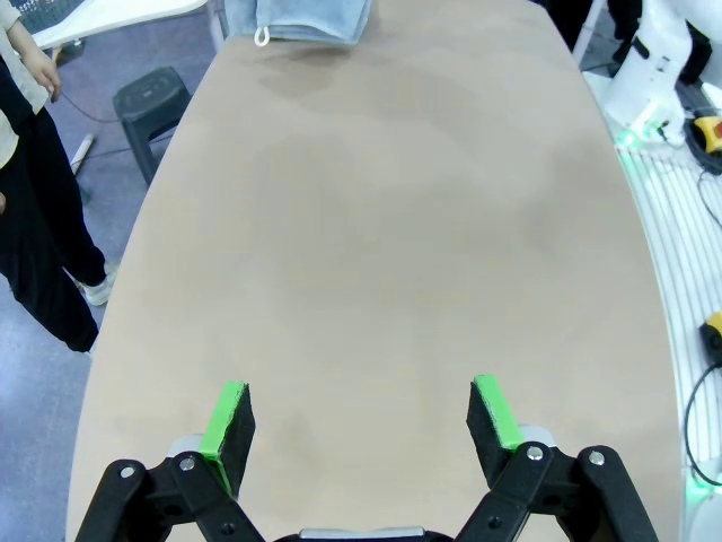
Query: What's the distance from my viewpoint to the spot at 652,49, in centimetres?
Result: I'd estimate 52.2 centimetres.
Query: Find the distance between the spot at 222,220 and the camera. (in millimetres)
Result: Around 414 millimetres.
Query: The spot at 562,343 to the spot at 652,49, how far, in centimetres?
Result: Estimated: 61.7 centimetres.
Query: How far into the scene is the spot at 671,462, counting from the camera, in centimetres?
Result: 29.1 centimetres from the camera.
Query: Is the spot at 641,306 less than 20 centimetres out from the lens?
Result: no
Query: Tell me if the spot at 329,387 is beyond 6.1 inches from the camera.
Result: yes
